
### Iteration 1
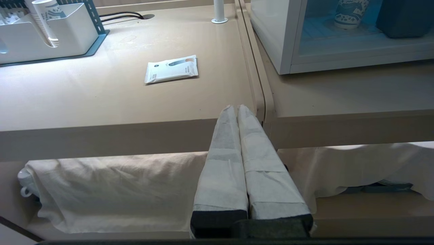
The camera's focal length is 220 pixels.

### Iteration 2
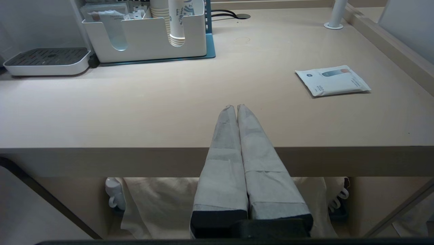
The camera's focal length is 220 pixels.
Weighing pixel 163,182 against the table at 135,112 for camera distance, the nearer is the table at 135,112.
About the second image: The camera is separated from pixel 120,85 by 502 millimeters.
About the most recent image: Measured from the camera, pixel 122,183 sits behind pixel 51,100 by 222 millimeters.
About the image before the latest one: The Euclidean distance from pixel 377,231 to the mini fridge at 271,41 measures 811 millimeters.
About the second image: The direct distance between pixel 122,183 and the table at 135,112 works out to 361 millimeters.
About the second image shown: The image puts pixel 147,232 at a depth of 743 millimeters.
